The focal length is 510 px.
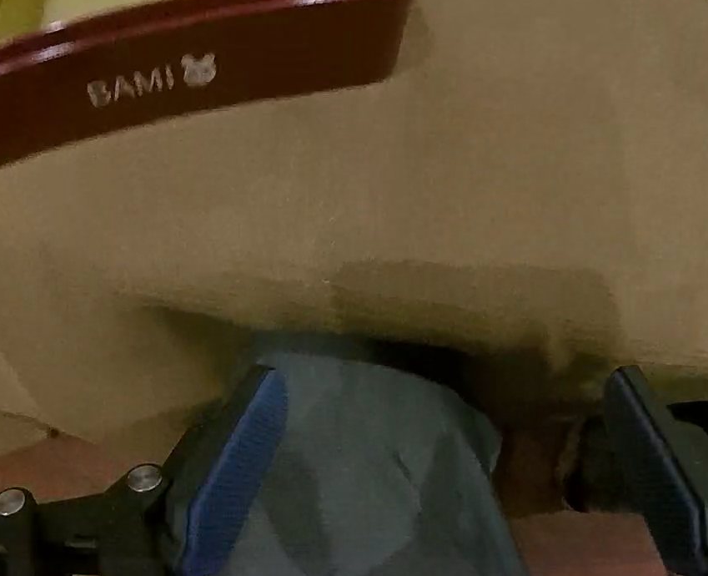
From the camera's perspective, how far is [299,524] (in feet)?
0.548

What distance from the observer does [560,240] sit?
0.172 meters

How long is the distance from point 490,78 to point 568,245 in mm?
76

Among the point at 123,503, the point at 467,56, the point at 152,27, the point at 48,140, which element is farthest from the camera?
the point at 467,56

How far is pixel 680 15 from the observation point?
223mm

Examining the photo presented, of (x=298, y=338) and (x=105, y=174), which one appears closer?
(x=105, y=174)

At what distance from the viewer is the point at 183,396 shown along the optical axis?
0.835 ft

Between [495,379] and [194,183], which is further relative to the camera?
[495,379]

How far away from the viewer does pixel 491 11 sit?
204 millimetres

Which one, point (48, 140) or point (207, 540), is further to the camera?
point (48, 140)

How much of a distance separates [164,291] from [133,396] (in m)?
0.116

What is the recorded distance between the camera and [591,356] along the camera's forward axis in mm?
171

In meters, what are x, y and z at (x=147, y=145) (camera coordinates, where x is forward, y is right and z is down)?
(0.167, -0.075, -0.048)

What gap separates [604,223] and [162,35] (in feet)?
0.545

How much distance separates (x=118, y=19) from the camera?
0.122 meters

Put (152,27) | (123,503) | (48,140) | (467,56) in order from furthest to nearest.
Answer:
(467,56), (48,140), (152,27), (123,503)

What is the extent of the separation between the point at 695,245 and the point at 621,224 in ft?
0.126

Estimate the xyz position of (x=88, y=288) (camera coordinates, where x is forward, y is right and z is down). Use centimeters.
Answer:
(17.5, -10.0, 0.2)

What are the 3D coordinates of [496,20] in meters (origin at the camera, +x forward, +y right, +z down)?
(0.202, 0.061, -0.120)

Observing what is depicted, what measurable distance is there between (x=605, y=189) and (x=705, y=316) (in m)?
0.067

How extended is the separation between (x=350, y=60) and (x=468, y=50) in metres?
0.059

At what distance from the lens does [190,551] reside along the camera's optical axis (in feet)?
0.232

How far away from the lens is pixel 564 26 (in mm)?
206
